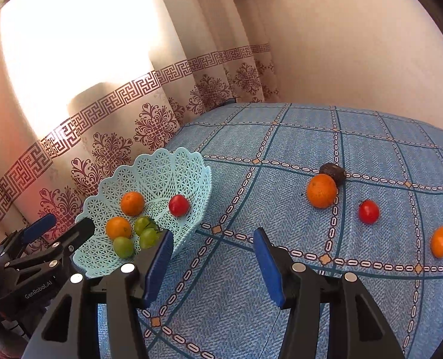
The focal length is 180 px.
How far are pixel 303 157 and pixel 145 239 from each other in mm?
245

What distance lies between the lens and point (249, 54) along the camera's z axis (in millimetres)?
602

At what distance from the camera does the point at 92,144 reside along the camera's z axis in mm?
339

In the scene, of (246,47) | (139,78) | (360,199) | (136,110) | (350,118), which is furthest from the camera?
(246,47)

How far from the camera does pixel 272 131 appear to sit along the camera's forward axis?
0.332m

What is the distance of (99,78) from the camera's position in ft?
1.032

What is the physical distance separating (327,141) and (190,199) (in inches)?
9.60

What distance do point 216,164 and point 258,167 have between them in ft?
0.241

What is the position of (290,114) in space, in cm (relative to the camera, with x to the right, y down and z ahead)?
(15.7, -14.7, 37.9)

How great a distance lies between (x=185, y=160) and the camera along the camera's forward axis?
0.857ft

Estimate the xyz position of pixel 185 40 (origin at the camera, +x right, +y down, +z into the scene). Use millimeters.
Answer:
(-108, -436, 447)

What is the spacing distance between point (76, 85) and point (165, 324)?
468 mm

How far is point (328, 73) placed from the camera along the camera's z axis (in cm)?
74.4

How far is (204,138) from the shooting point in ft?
1.259

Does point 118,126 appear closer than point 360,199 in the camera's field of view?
No

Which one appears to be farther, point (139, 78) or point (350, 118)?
point (139, 78)

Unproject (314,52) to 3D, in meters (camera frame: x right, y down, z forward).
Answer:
(0.502, -0.672, 0.707)

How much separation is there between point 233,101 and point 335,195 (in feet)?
1.605

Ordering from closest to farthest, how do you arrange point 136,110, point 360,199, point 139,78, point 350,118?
point 360,199
point 350,118
point 139,78
point 136,110

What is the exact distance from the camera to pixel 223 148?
1.091 feet

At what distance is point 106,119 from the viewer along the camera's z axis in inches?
14.37

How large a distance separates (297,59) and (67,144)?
1.067 m

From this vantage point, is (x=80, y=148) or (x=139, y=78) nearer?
(x=80, y=148)
